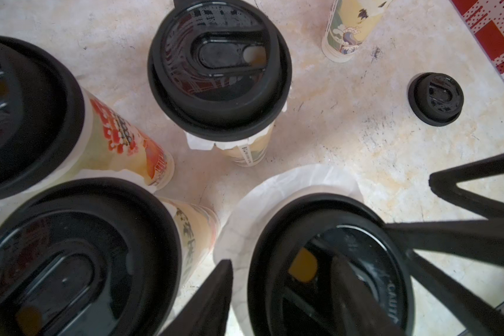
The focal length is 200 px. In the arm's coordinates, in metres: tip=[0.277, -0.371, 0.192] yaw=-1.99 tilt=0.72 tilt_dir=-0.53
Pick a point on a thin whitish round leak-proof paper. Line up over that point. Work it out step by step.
Thin whitish round leak-proof paper: pixel (299, 178)
Spot straight below the gripper: (280, 269)
Gap right in the image ≈ 0.011 m
Gap up in the image ≈ 0.041 m
Image right, in the arm's axes = (cos(yaw), sin(yaw)) = (cos(-1.99), sin(-1.99)) = (-0.407, -0.913)
Image up, in the arm's axes = (-sin(yaw), cos(yaw)) = (0.913, -0.407)
Move = gap right × image right + gap up × image up = 0.011 × (-0.407, -0.913) + 0.041 × (0.913, -0.407) = (0.033, -0.027) m
Goal = tip + move = (0.277, -0.371) + (0.033, -0.027) = (0.310, -0.398) m
Distance to move = √(0.033² + (-0.027)²) = 0.043 m
Lined up to begin with (within 0.02 m)? 0.043 ≥ 0.02, so no
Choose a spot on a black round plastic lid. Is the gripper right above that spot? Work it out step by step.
Black round plastic lid: pixel (264, 289)
Spot straight below the gripper: (280, 269)
Gap right in the image ≈ -0.007 m
Gap up in the image ≈ -0.005 m
Image right, in the arm's axes = (cos(yaw), sin(yaw)) = (cos(-1.99), sin(-1.99)) = (-0.407, -0.913)
Image up, in the arm's axes = (-sin(yaw), cos(yaw)) = (0.913, -0.407)
Move = gap right × image right + gap up × image up = -0.007 × (-0.407, -0.913) + (-0.005) × (0.913, -0.407) = (-0.002, 0.008) m
Goal = tip + move = (0.277, -0.371) + (-0.002, 0.008) = (0.275, -0.363) m
Distance to move = √((-0.002)² + 0.008²) = 0.008 m
Lined up (within 0.02 m)? 0.008 < 0.02, so yes
